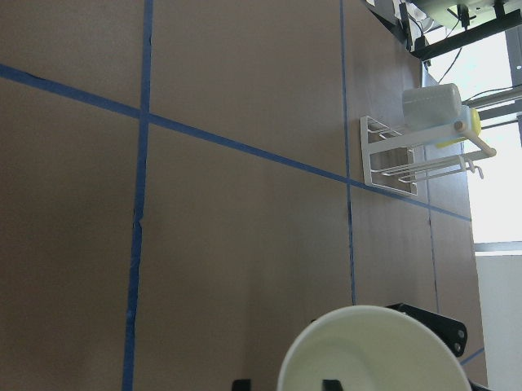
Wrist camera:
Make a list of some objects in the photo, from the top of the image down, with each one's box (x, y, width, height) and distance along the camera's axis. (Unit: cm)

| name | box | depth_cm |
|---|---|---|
| white cup | [402, 83, 60, 47] | 65.1 |
| white dish rack | [361, 106, 136, 90] | 75.3 |

